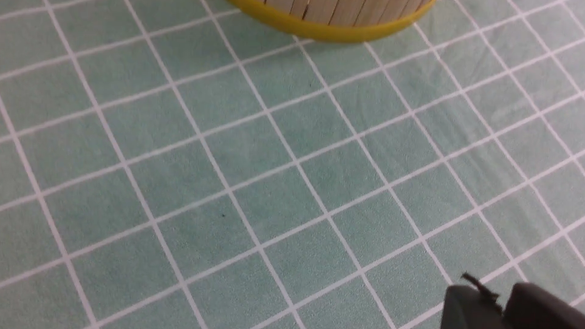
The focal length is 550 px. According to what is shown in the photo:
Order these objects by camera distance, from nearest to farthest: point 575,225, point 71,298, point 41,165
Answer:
point 71,298, point 41,165, point 575,225

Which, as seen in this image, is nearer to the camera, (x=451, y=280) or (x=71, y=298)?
(x=71, y=298)

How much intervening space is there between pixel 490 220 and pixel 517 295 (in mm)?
272

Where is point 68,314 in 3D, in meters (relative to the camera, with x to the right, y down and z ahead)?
(-0.116, 0.078, 0.279)

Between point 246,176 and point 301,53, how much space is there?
4.20 inches

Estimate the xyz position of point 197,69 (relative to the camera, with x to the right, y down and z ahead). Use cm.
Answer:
(-6.3, -6.3, 36.6)

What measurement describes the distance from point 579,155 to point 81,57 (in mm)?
355

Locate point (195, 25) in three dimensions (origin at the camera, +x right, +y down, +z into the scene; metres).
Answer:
(-0.067, -0.096, 0.382)

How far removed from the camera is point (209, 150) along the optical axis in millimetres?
341

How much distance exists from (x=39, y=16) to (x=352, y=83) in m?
0.211

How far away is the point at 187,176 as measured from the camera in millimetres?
329

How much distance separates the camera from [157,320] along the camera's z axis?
287 millimetres

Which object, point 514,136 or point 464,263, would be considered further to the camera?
point 514,136

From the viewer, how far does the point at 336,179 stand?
352 mm

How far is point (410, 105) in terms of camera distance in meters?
0.394

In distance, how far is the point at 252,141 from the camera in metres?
0.351

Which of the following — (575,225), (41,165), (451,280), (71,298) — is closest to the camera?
(71,298)

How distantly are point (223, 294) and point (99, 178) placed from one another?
0.325 feet

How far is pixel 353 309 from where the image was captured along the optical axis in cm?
31.5

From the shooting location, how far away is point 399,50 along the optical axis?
41.5 cm

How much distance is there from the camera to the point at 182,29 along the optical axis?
1.240 ft

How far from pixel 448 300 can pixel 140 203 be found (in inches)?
9.30

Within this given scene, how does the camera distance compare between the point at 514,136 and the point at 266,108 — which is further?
the point at 514,136
